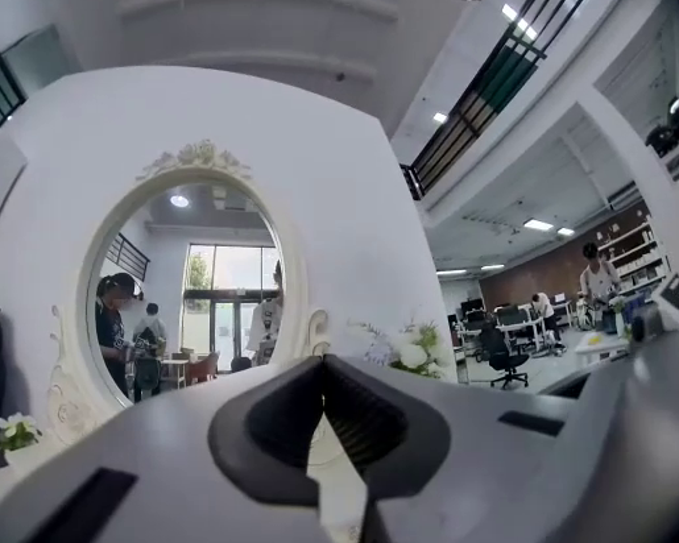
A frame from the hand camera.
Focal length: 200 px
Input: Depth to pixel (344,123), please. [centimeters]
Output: That's 71.0 cm.
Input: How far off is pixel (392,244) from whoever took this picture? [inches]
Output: It's roughly 22.3 in from the lens.
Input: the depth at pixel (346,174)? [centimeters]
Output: Somewhere near 59.4 cm.
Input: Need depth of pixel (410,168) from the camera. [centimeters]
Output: I'd estimate 323.9 cm.
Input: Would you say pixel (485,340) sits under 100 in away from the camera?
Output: nope
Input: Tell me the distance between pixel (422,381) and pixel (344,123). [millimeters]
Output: About 917 mm apart.
